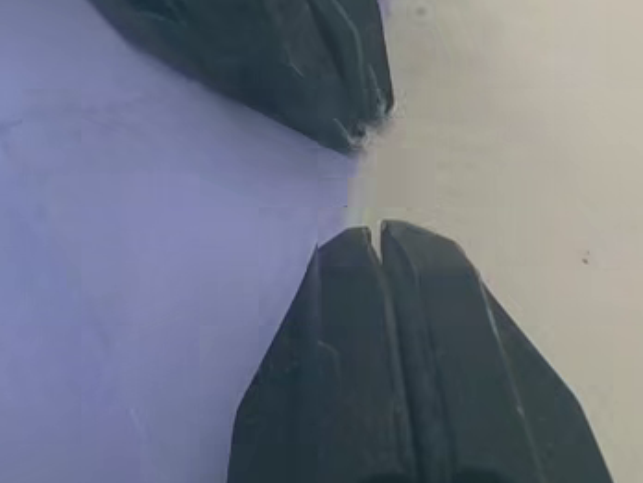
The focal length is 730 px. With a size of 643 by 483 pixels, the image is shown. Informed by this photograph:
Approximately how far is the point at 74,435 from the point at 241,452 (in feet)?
0.097

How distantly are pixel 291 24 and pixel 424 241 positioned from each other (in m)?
0.033

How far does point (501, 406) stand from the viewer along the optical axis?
0.211 feet

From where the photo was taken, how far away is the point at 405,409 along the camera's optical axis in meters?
0.064

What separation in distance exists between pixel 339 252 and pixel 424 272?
1.1cm

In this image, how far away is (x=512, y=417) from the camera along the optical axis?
6.4 cm

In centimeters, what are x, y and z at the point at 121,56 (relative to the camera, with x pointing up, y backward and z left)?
(2.8, -10.6, 3.0)

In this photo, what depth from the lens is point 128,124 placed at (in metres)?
0.102

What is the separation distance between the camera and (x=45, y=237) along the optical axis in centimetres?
9.3

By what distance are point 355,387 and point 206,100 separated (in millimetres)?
57

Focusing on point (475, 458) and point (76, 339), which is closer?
point (475, 458)

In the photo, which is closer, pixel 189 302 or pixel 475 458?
pixel 475 458

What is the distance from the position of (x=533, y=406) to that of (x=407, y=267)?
19mm

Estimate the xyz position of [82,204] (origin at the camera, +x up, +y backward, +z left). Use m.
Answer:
(0.005, -0.095, 0.031)

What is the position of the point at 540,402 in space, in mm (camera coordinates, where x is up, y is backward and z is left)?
(-14, -67, -20)

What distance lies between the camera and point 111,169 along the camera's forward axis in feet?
0.321

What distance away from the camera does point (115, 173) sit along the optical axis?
0.098 meters

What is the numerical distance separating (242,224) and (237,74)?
0.068ft

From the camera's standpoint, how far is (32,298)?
0.090m

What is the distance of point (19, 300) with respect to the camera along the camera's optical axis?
0.090 meters

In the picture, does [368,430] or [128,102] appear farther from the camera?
[128,102]
